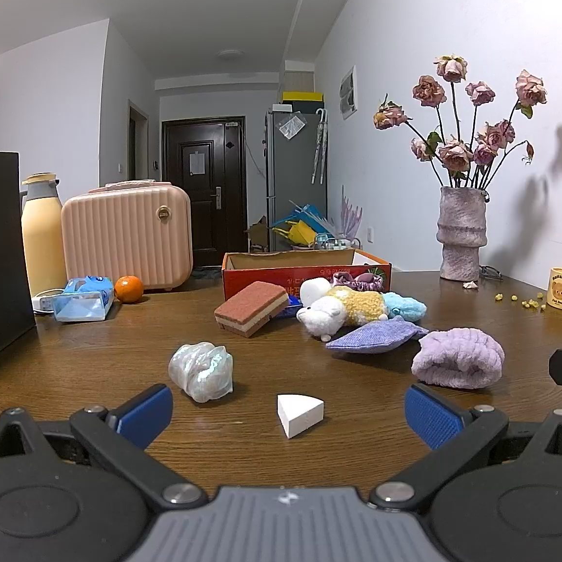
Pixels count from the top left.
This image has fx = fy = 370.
If a tool sweeps the pearly crumpled ball leftward in the camera image, does the pearly crumpled ball get closer to the purple fabric pouch? Return JSON. -> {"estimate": "no"}
If a cursor moved straight across the picture from left to right, would it pass the plush sheep before the pearly crumpled ball? Return JSON. -> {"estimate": "no"}
Someone sharing the camera's viewpoint is told to glance toward the purple fabric pouch. With 12 o'clock straight ahead, should they glance nearer 9 o'clock or 3 o'clock? Return JSON. -> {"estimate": "3 o'clock"}
To list the plush sheep after the layered sponge when naming things across the image from one edge to the other, which edge, left or right, do you begin at? Return JSON. -> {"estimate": "left"}
